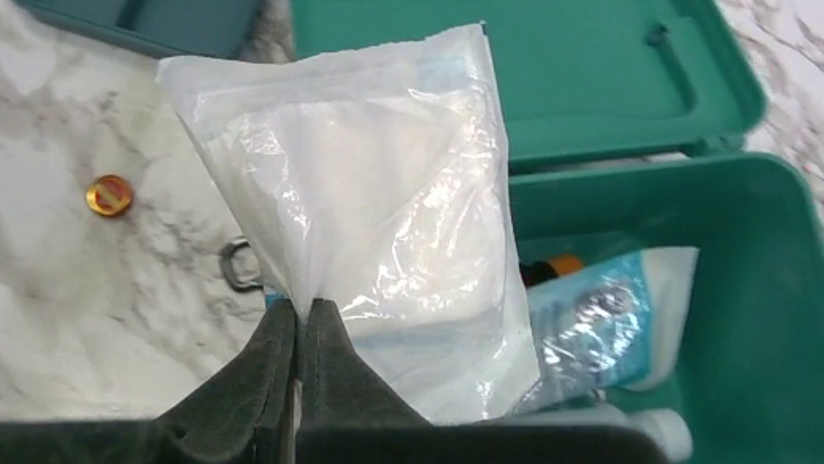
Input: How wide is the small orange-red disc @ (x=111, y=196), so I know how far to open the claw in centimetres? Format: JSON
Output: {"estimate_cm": 2.7}
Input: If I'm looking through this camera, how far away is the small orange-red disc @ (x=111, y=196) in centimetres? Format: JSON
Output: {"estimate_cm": 37.4}
